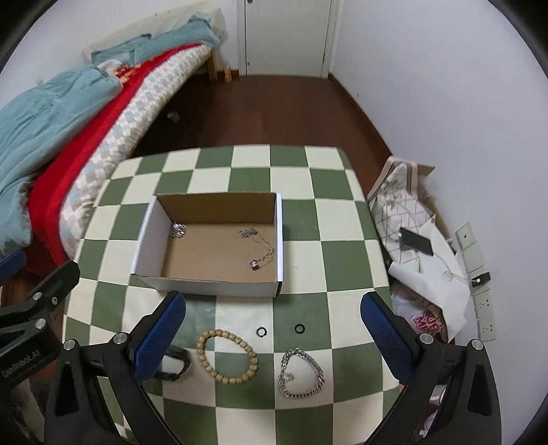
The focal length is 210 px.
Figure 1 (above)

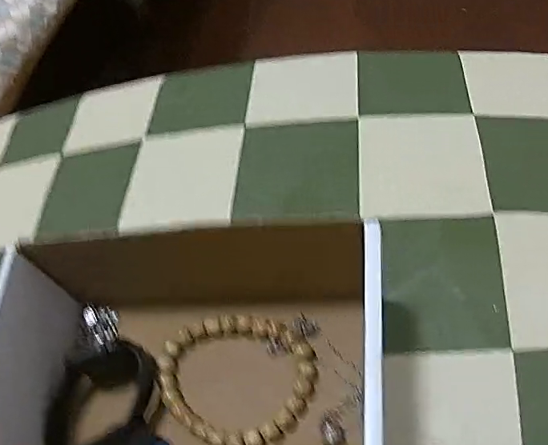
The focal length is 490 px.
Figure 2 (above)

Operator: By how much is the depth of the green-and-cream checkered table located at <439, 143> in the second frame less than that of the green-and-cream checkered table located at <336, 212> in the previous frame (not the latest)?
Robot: 5.2 cm
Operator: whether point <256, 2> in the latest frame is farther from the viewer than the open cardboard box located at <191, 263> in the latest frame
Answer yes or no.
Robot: Yes
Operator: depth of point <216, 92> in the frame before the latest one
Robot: 147.0 cm
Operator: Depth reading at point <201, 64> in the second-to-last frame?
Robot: 110.7 cm
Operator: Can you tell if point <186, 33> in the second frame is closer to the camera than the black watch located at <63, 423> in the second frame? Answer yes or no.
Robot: No
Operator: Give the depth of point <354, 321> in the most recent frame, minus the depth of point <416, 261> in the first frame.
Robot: -31.1 cm
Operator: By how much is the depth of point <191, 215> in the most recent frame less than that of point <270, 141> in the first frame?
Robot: 81.6 cm
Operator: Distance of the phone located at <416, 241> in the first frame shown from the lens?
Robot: 58.0 cm
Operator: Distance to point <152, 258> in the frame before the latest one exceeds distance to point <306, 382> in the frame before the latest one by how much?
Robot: 3.9 cm
